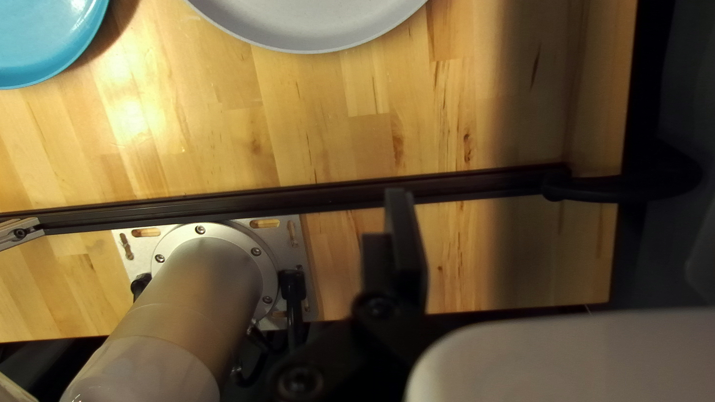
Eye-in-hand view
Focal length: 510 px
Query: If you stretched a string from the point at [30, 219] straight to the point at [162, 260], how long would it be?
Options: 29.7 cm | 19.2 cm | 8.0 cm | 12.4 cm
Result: 12.4 cm
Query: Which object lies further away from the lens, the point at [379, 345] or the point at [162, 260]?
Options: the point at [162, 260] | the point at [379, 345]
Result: the point at [162, 260]
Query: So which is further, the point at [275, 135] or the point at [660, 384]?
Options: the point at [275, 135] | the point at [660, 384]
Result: the point at [275, 135]
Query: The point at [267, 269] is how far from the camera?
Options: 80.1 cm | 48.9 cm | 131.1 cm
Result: 48.9 cm
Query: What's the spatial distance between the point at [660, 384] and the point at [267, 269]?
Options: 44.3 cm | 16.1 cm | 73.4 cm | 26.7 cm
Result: 44.3 cm
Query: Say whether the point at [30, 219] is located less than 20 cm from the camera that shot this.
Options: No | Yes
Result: No
